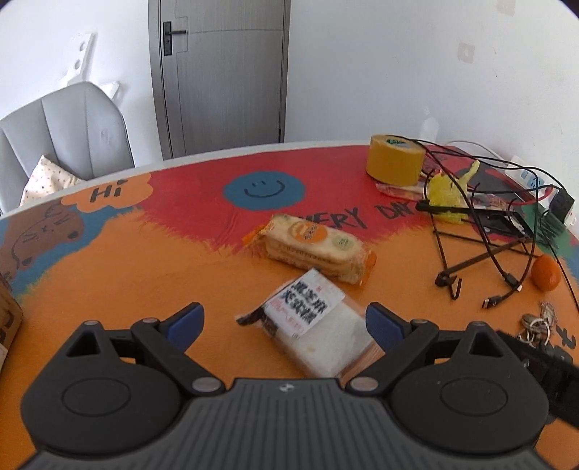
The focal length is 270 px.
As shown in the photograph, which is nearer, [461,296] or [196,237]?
[461,296]

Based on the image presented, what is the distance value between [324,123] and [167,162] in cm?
109.3

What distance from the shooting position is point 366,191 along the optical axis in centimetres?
32.2

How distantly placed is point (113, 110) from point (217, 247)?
0.696 m

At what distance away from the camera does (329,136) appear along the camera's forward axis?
1264mm

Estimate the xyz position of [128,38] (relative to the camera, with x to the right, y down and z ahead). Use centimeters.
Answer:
(-93.2, -120.6, 104.5)

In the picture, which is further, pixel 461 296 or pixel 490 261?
pixel 490 261

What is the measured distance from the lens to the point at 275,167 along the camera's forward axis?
1.176 ft

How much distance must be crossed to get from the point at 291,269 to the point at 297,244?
24mm

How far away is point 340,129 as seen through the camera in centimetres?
115.3

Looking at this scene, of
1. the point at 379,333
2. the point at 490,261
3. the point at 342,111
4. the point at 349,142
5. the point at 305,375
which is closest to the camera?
the point at 379,333

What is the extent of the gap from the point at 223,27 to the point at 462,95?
143.8 cm

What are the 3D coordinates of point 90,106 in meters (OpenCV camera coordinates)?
(-0.584, -0.408, 0.573)

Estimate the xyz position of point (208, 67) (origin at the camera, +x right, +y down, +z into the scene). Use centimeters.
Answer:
(-47.8, -108.5, 137.7)

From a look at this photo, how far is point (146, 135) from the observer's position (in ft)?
4.930

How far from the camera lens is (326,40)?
1028 millimetres

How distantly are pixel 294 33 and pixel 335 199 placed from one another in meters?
1.578

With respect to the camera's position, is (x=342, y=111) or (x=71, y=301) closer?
(x=71, y=301)

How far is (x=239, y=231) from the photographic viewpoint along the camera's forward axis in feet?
0.832

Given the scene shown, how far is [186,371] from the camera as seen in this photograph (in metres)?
0.064

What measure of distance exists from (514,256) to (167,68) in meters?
1.802

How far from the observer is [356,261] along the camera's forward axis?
194mm

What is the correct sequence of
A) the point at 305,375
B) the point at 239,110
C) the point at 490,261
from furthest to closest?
1. the point at 239,110
2. the point at 490,261
3. the point at 305,375
